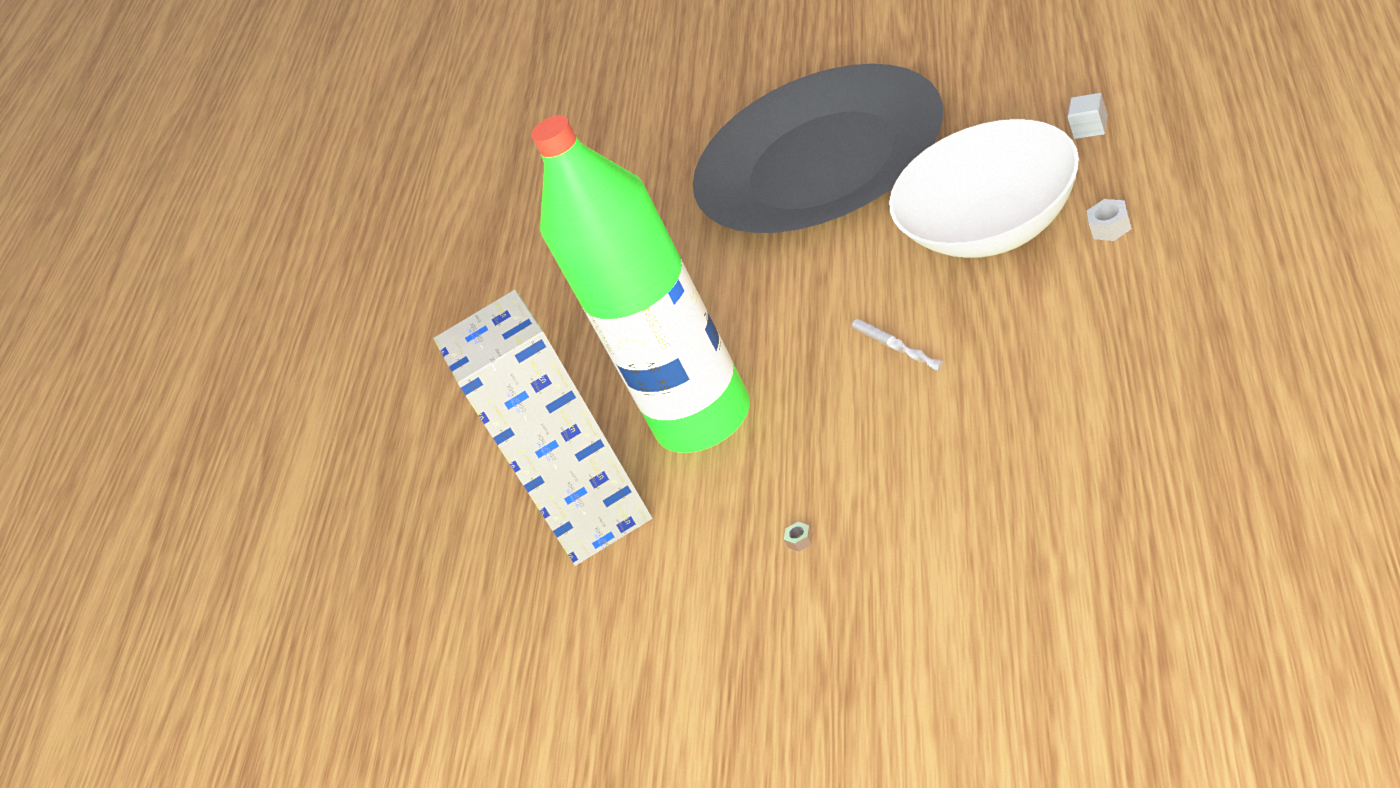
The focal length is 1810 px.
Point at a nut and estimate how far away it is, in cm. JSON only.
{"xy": [796, 532], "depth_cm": 139.1}
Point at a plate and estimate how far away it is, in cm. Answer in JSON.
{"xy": [817, 148], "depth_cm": 175.5}
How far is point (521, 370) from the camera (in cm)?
134.8
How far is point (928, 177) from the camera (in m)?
1.61
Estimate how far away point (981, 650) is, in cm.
124.7
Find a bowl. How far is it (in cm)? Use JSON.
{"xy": [985, 188], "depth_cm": 160.6}
